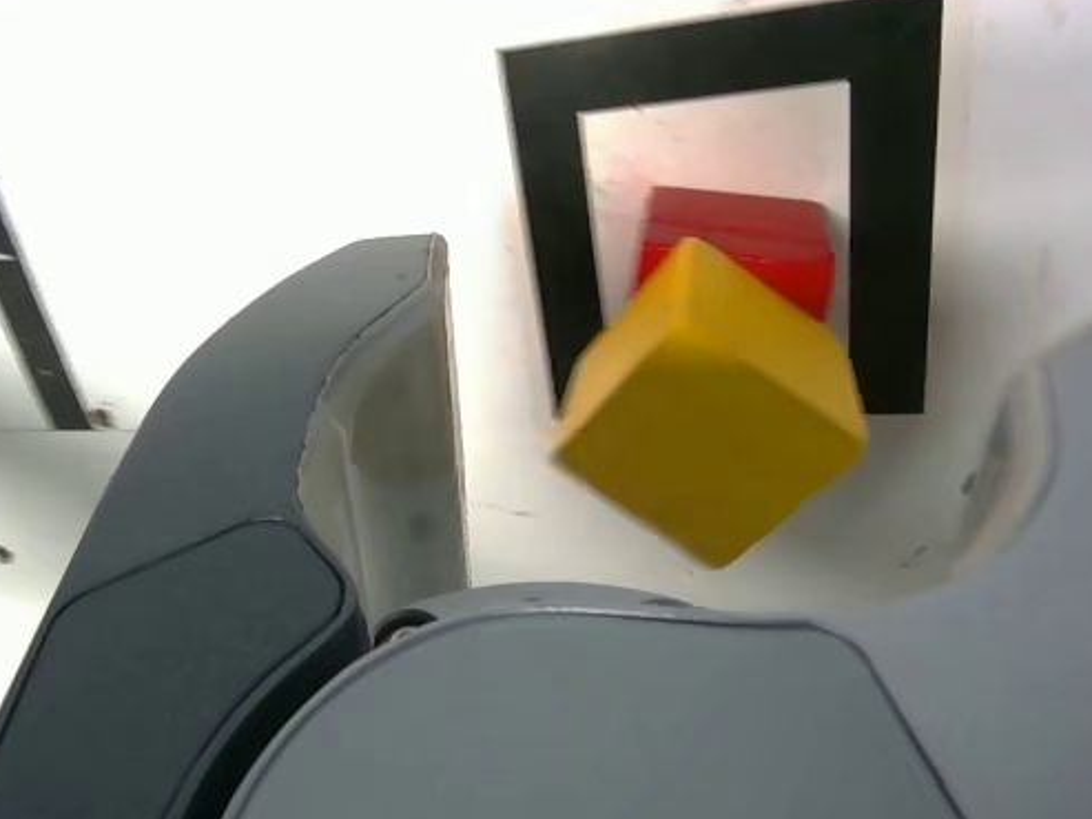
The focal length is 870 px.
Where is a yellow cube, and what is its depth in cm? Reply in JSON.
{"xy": [712, 403], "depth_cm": 15.1}
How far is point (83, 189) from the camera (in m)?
0.267
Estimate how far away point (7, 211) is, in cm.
27.9
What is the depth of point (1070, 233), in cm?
19.6
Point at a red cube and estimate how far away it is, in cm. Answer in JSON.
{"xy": [738, 237], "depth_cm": 18.8}
